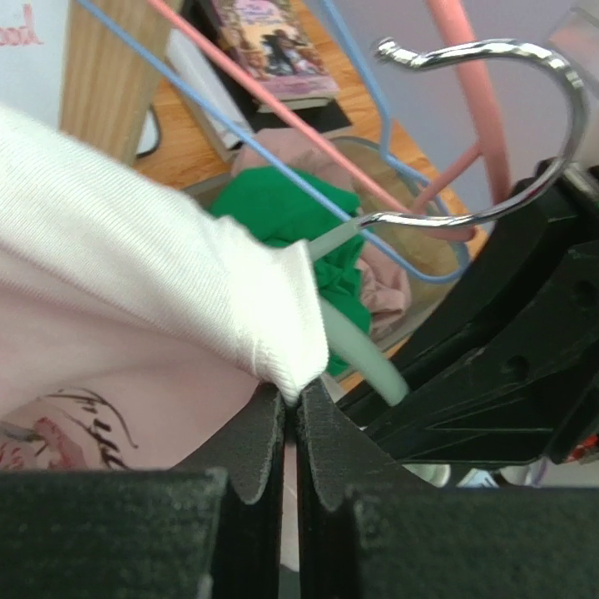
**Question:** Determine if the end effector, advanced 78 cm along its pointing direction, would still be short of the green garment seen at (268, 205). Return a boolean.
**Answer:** False

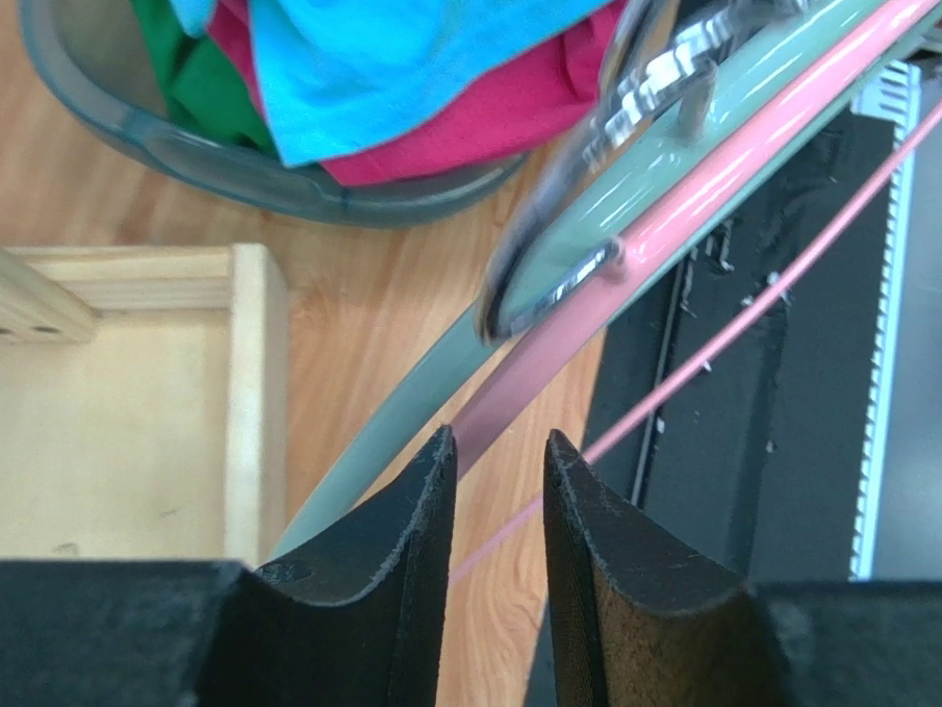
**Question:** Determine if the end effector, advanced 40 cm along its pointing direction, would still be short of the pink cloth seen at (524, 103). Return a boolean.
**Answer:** False

